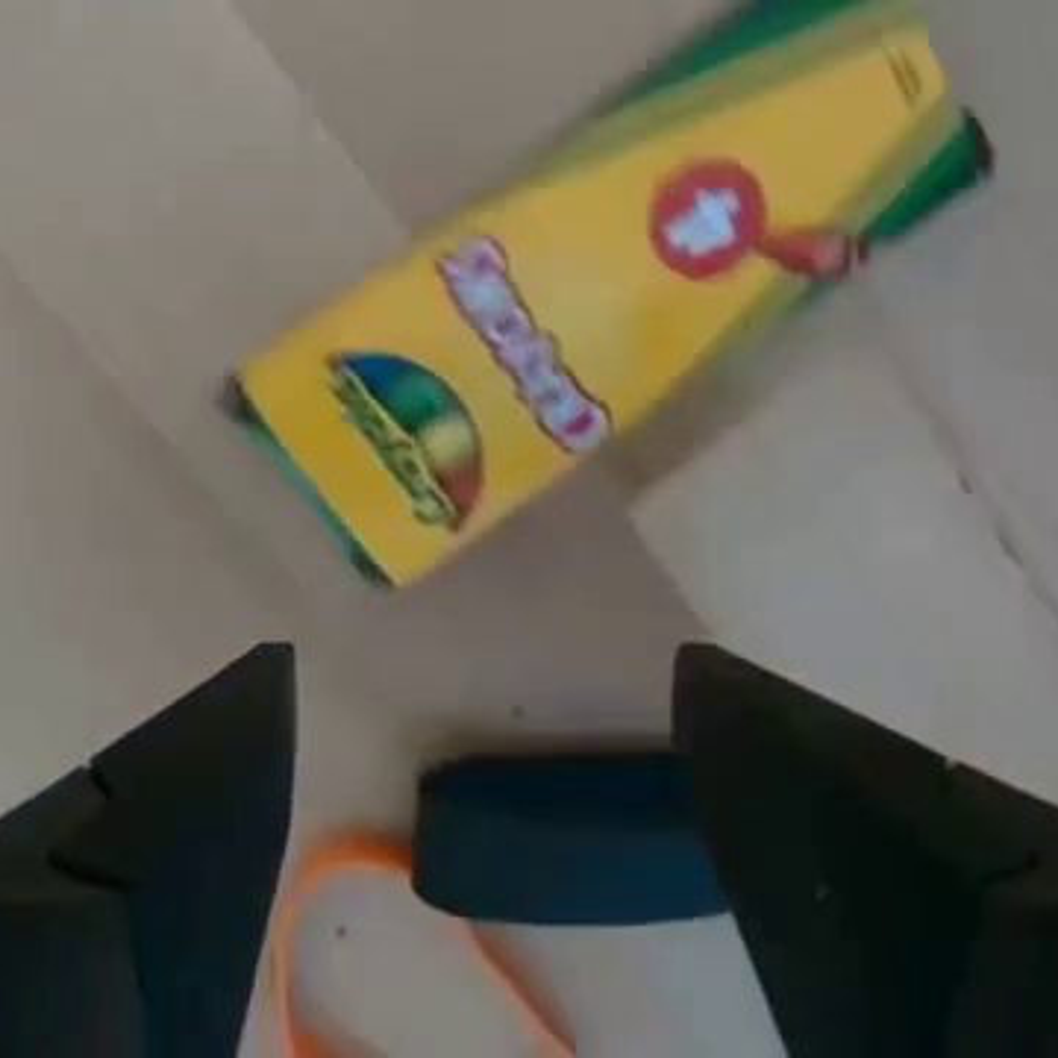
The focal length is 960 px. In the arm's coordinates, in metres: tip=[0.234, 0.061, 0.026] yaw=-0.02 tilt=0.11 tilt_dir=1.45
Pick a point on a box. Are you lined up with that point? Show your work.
Box: at (794, 142)
Where the gripper would land: (473, 575)
Offset right in the picture ≈ 0.038 m
Offset up in the picture ≈ 0.062 m
Picture right, in the arm's axes = (cos(yaw), sin(yaw)) = (cos(-0.02), sin(-0.02)) = (1.000, -0.020)
Picture up, in the arm's axes = (-sin(yaw), cos(yaw)) = (0.020, 1.000)
Move = offset right × picture right + offset up × picture up = 0.038 × (1.000, -0.020) + 0.062 × (0.020, 1.000) = (0.039, 0.061) m
Goal = tip + move = (0.234, 0.061) + (0.039, 0.061) = (0.273, 0.122) m
Distance to move = √(0.039² + 0.061²) = 0.072 m
Lined up (within 0.02 m)? 0.072 ≥ 0.02, so no
